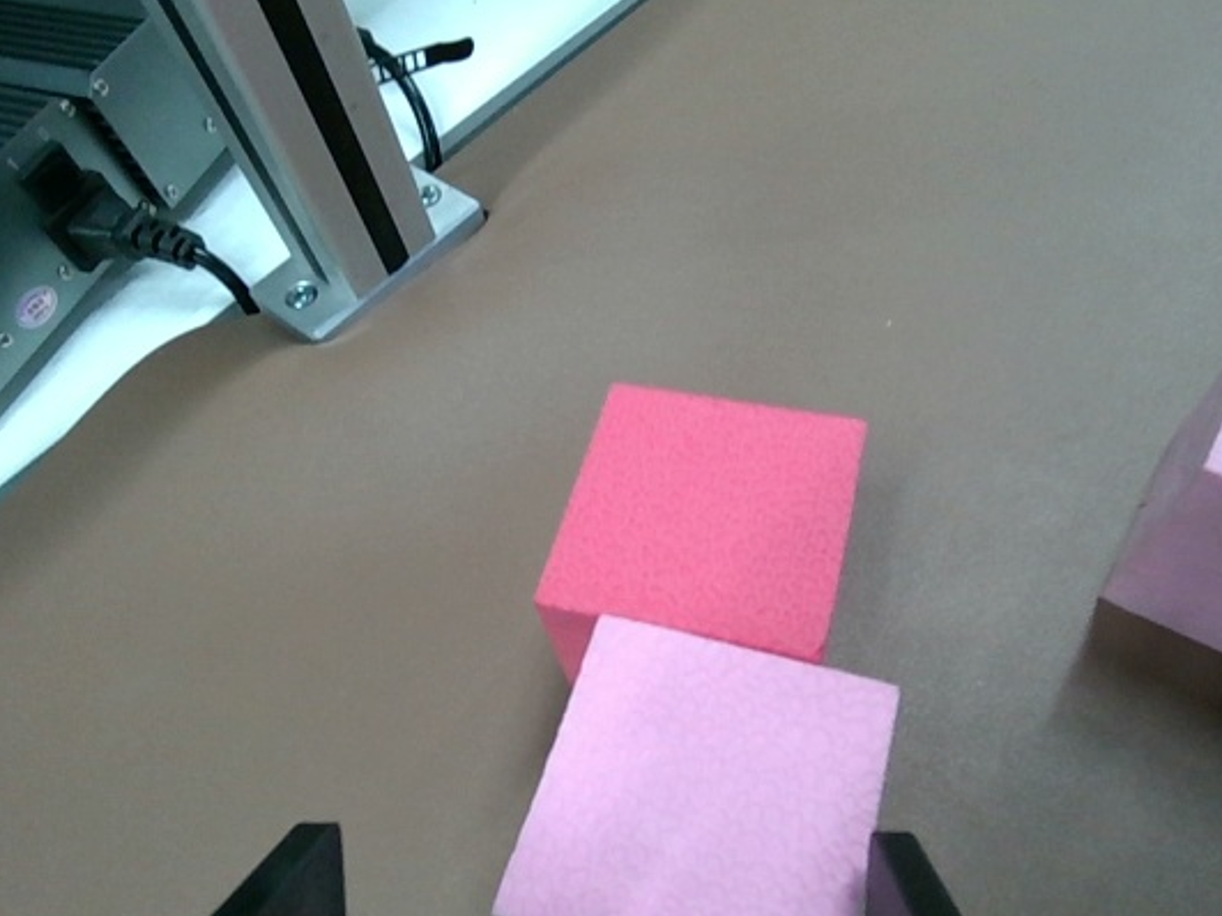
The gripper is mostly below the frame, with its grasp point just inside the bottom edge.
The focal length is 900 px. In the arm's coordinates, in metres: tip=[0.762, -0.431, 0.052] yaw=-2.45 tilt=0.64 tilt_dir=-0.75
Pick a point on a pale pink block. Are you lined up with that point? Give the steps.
Pale pink block: pixel (703, 852)
Going straight down, the gripper lands at: (606, 877)
Gap right in the picture ≈ 0.019 m
Gap up in the picture ≈ 0.002 m
Picture right, in the arm's axes = (cos(yaw), sin(yaw)) = (cos(-2.45), sin(-2.45)) = (-0.770, -0.638)
Picture up, in the arm's axes = (-sin(yaw), cos(yaw)) = (0.638, -0.770)
Move = gap right × picture right + gap up × picture up = 0.019 × (-0.770, -0.638) + 0.002 × (0.638, -0.770) = (-0.013, -0.014) m
Target = tip + move = (0.762, -0.431) + (-0.013, -0.014) = (0.749, -0.445) m
Distance to move = √((-0.013)² + (-0.014)²) = 0.019 m
Lined up (within 0.02 m)? 0.019 < 0.02, so yes
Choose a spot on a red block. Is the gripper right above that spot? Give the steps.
Red block: pixel (716, 516)
Going straight down, the gripper lands at: (606, 877)
Gap right in the picture ≈ 0.024 m
Gap up in the picture ≈ 0.073 m
Picture right, in the arm's axes = (cos(yaw), sin(yaw)) = (cos(-2.45), sin(-2.45)) = (-0.770, -0.638)
Picture up, in the arm's axes = (-sin(yaw), cos(yaw)) = (0.638, -0.770)
Move = gap right × picture right + gap up × picture up = 0.024 × (-0.770, -0.638) + 0.073 × (0.638, -0.770) = (0.028, -0.072) m
Target = tip + move = (0.762, -0.431) + (0.028, -0.072) = (0.790, -0.503) m
Distance to move = √(0.028² + (-0.072)²) = 0.077 m
Lined up (within 0.02 m)? 0.077 ≥ 0.02, so no
